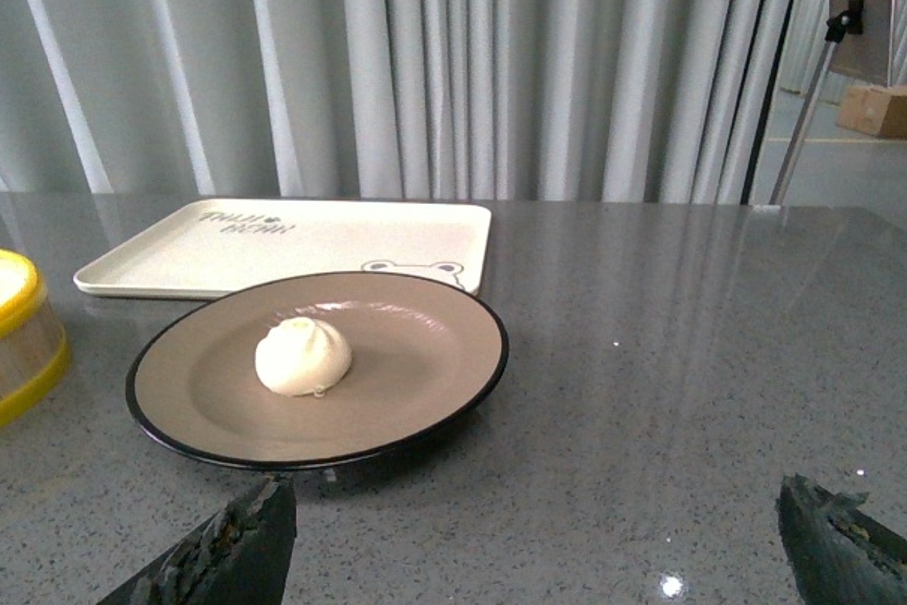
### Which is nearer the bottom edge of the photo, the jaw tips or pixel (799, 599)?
Pixel (799, 599) is closer to the bottom edge than the jaw tips.

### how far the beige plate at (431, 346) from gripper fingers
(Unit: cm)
30.9 cm, roughly.

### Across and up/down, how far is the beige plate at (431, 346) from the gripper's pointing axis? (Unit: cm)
The in-plane displacement from the gripper axis to the beige plate at (431, 346) amounts to 3.7 cm left and 12.7 cm down.

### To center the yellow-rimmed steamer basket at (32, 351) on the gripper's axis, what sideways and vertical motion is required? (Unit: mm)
Move the gripper 303 mm left and 124 mm down.

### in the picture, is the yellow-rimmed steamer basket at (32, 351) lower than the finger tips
No.

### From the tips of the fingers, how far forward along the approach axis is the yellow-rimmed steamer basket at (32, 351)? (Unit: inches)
It's 10.5 in.

